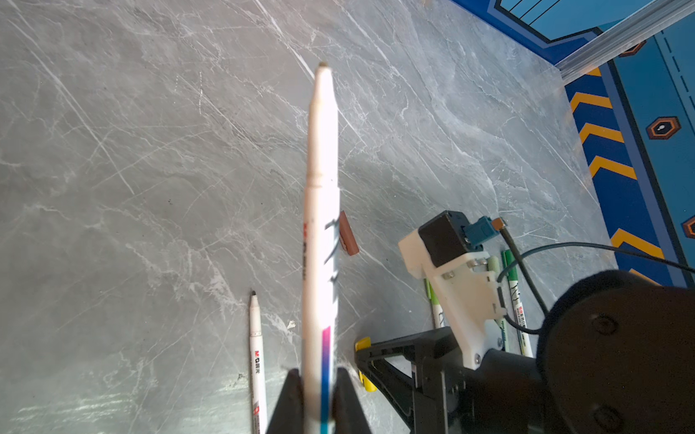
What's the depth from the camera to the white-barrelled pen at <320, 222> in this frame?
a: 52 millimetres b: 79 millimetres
b
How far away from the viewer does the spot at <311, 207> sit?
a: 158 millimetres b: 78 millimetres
b
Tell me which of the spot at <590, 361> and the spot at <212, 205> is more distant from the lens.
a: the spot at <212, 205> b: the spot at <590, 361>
a
